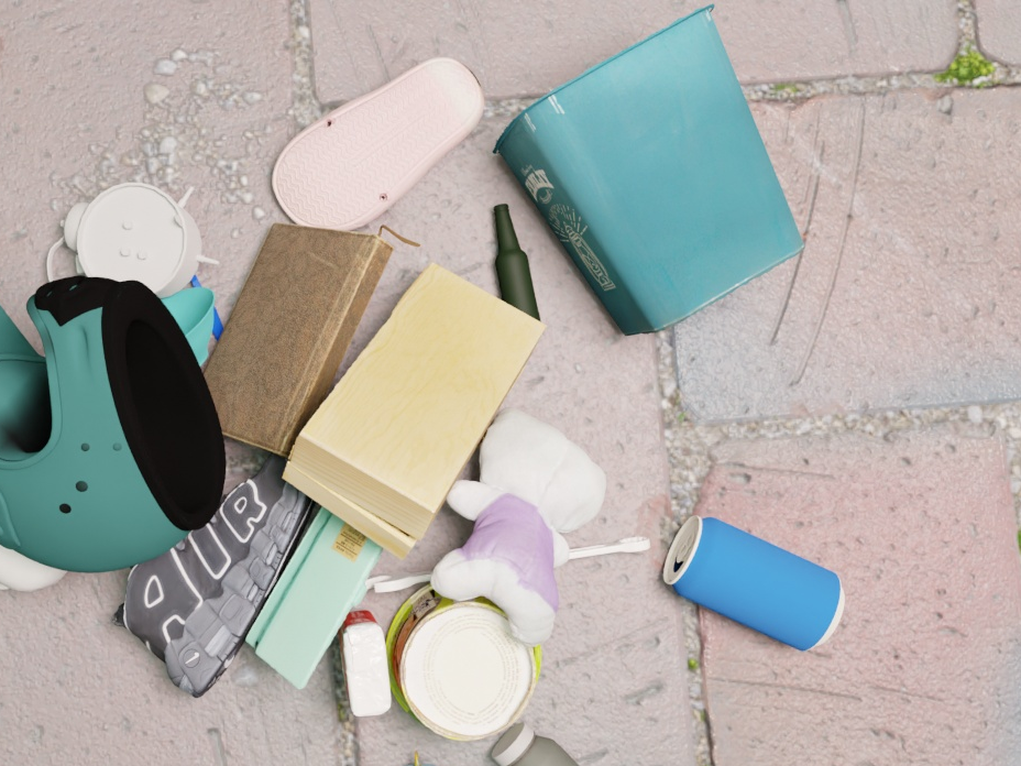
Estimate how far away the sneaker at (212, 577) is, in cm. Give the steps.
Edges: (147, 649), (311, 502)
Actual size parallel to the image plane ≈ 19.9 cm
Apparent size = √((311 − 147)² + (649 − 502)²) = 220 px
Focal length ≈ 1010 px
Distance = focal length × actual size ÷ apparent size = 1010 × 19.9 ÷ 220 = 91.4 cm
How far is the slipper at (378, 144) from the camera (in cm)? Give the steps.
Edges: (284, 213), (475, 77)
Actual size parallel to the image plane ≈ 22.3 cm
Apparent size = √((475 − 284)² + (213 − 77)²) = 234 px
Distance = focal length × actual size ÷ apparent size = 1010 × 22.3 ÷ 234 = 96.3 cm
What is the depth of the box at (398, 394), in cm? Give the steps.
Edges: (481, 288), (337, 518)
Actual size parallel to the image plane ≈ 23.4 cm
Apparent size = √((481 − 337)² + (518 − 288)²) = 271 px
Distance = focal length × actual size ÷ apparent size = 1010 × 23.4 ÷ 271 = 87.2 cm
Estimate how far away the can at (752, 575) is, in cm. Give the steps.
Edges: (671, 544), (840, 621)
Actual size parallel to the image plane ≈ 17.1 cm
Apparent size = √((840 − 671)² + (621 − 544)²) = 186 px
Distance = focal length × actual size ÷ apparent size = 1010 × 17.1 ÷ 186 = 92.9 cm
